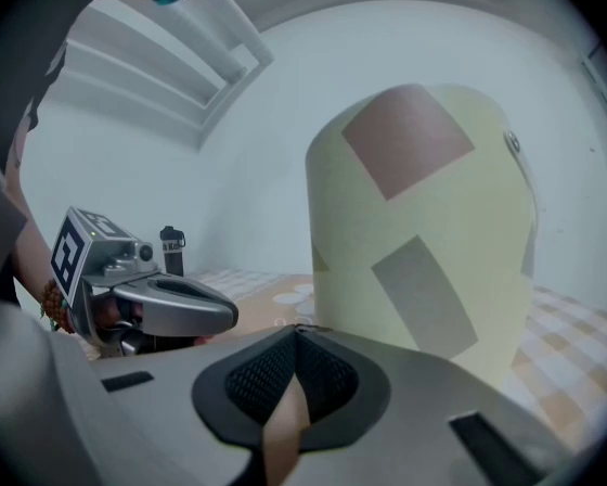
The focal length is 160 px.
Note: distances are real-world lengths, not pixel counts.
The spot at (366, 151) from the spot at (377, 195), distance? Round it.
About 2 cm.

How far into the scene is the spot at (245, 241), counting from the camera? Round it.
Roughly 65 cm.

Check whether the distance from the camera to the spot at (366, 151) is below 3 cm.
No.

